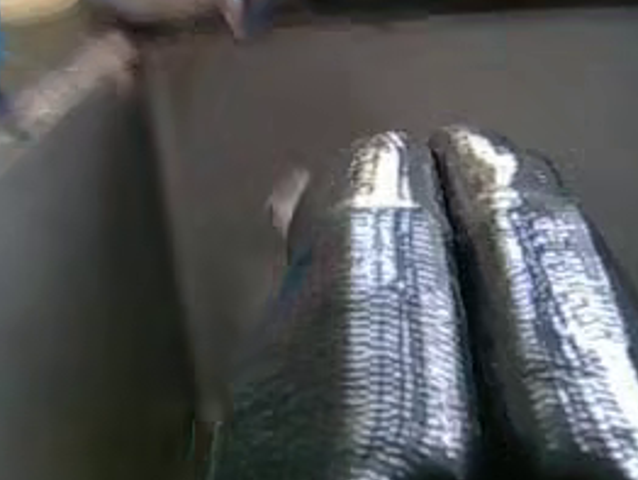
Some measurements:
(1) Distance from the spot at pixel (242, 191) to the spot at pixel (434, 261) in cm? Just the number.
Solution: 41.1
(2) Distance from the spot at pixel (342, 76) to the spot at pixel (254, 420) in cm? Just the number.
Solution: 39.0
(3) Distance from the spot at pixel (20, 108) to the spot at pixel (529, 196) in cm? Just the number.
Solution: 31.2
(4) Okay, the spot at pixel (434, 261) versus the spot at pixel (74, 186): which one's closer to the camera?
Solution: spot at pixel (434, 261)
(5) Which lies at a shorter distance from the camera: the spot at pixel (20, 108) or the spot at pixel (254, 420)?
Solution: spot at pixel (254, 420)
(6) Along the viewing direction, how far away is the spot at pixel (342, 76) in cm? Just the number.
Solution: 44.4
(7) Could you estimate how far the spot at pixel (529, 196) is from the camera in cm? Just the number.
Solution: 7.6
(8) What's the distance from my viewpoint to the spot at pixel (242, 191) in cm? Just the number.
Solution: 47.9
